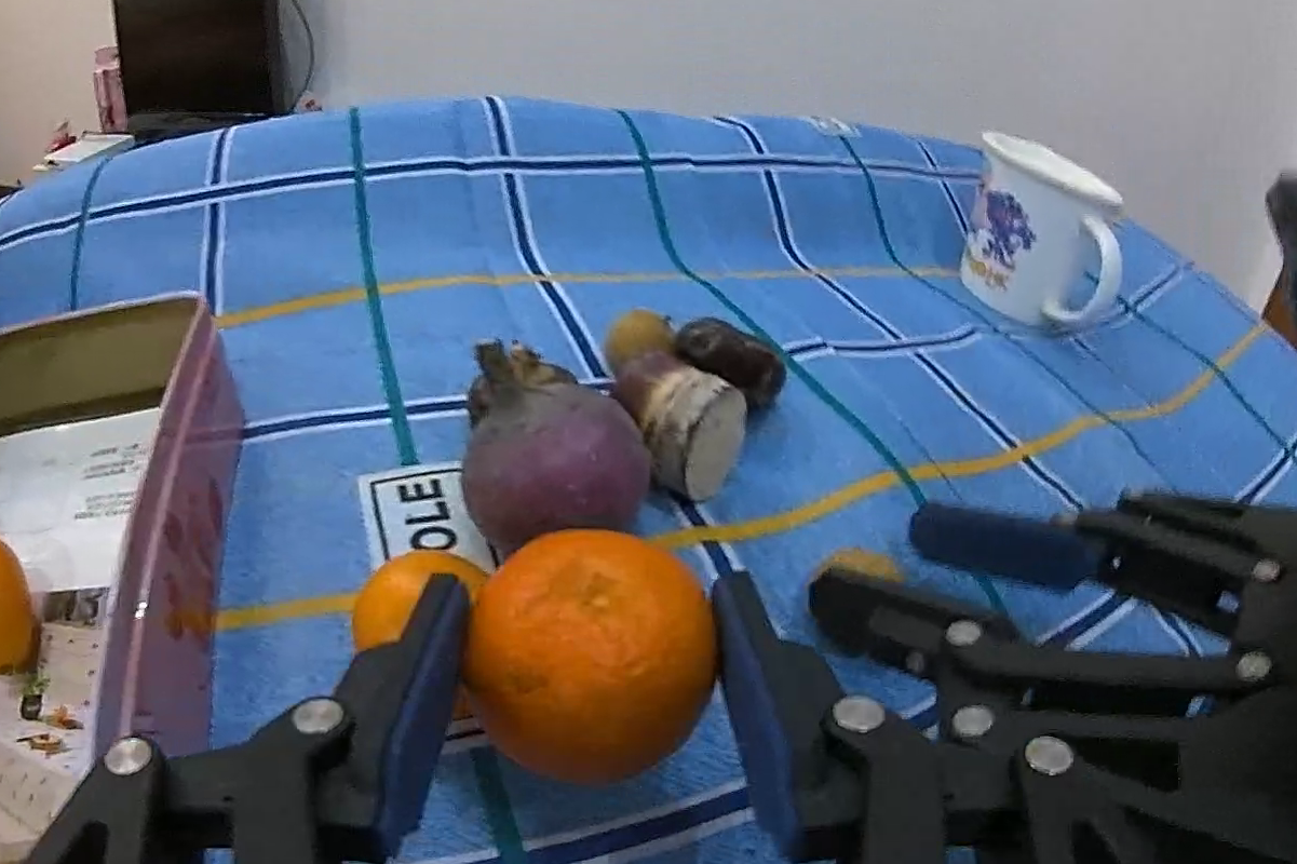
**Question:** With respect to the small orange fruit @ x=593, y=631, is the smaller orange @ x=382, y=607 on the right or the left as seen in the photo?
**Answer:** Left

**Question:** Compared with 2 centimeters, is the small orange fruit @ x=593, y=631 narrower? Write 1 for yes and 0 for no.
**Answer:** 0

